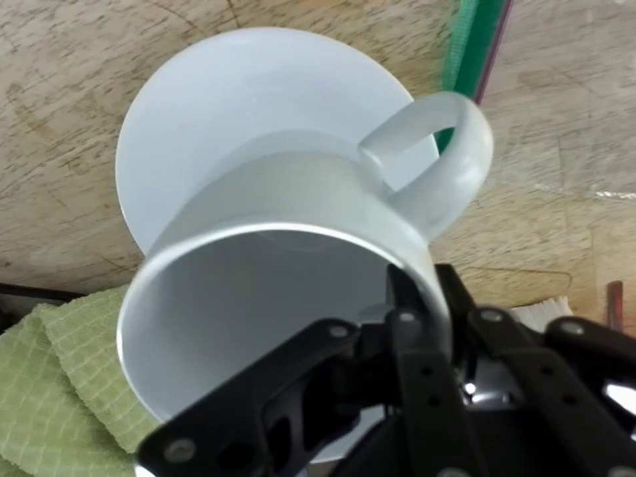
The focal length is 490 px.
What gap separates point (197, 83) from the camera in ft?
0.76

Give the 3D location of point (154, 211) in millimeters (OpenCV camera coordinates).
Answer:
(-89, -15, 268)

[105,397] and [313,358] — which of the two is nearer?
[313,358]

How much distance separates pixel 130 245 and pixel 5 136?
0.278ft

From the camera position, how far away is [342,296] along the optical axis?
0.690 ft

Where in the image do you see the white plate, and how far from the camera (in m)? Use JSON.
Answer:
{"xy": [245, 93], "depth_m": 0.237}

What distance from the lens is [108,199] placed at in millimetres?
280

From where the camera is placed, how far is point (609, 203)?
27.4 centimetres

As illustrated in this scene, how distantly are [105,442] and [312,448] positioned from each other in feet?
0.88

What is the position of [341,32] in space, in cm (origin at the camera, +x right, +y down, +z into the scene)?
(1.1, -9.8, 23.2)

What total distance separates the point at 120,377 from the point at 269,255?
15.0 cm

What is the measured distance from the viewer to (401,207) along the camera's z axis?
151mm

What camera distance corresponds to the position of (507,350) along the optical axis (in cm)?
10.5

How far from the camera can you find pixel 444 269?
0.16 metres

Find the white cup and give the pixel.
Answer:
(284, 191)

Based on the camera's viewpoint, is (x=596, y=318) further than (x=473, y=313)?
Yes

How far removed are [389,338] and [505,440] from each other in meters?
0.04

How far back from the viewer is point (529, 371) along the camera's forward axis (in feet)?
0.31

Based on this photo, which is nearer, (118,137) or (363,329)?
(363,329)
